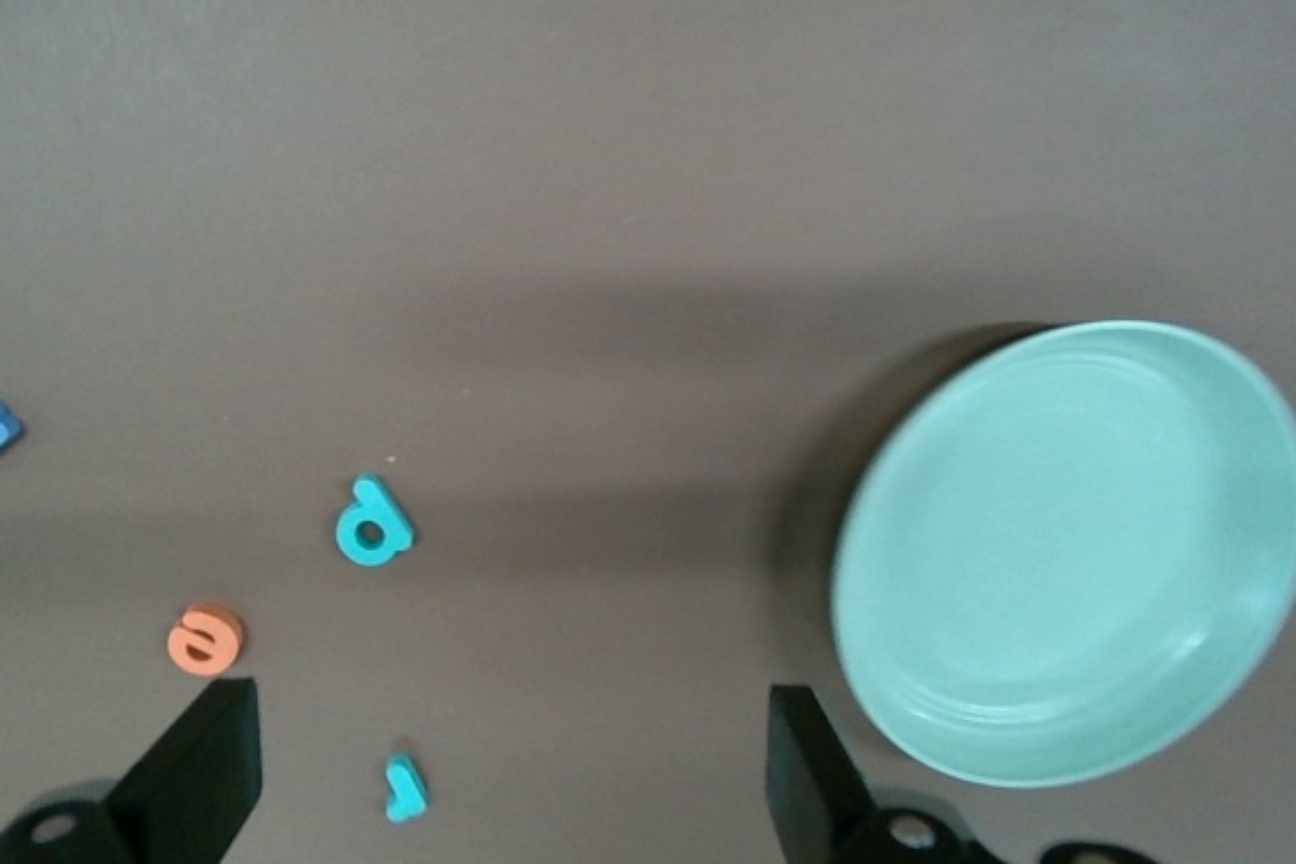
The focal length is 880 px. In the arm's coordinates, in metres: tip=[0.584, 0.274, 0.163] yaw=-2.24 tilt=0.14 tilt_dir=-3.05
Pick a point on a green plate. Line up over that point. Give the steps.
Green plate: pixel (1066, 553)
Going straight down, the gripper lands at: (500, 448)
Offset right in the image ≈ 0.234 m
Offset up in the image ≈ -0.054 m
Image right, in the arm's axes = (cos(yaw), sin(yaw)) = (cos(-2.24), sin(-2.24)) = (-0.620, -0.784)
Image up, in the arm's axes = (-sin(yaw), cos(yaw)) = (0.784, -0.620)
Move = offset right * image right + offset up * image up = 0.234 * (-0.620, -0.784) + (-0.054) * (0.784, -0.620) = (-0.187, -0.150) m
Goal = tip + move = (0.584, 0.274) + (-0.187, -0.150) = (0.397, 0.124) m
Distance to move = sqrt((-0.187)^2 + (-0.150)^2) = 0.240 m
Lined up before the move (within 0.02 m)? 0.240 >= 0.02, so no
